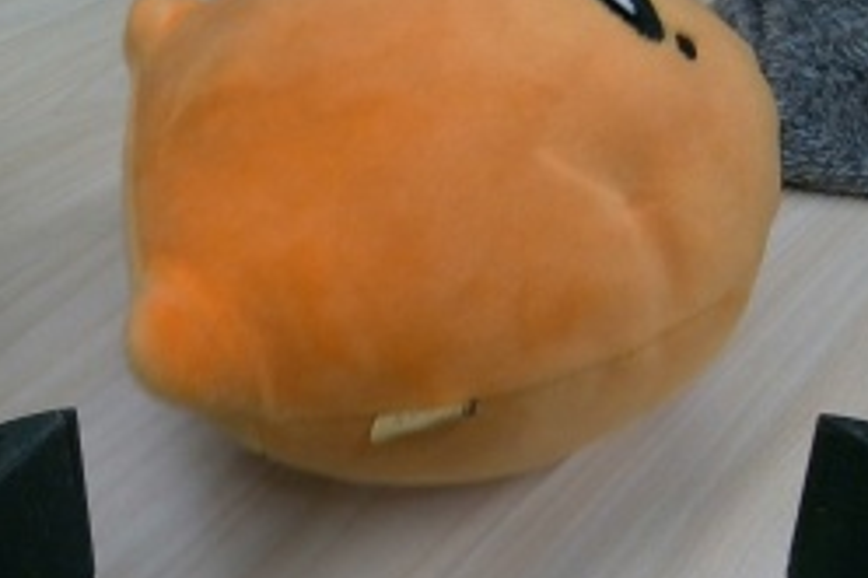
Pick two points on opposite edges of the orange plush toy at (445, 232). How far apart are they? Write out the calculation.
Actual size ≈ 12.2 cm
Endpoints: (134, 232), (764, 232)
Apparent size = 764 - 134 = 630 px
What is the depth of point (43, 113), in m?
0.27
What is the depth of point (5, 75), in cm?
27.6
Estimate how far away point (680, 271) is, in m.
0.14
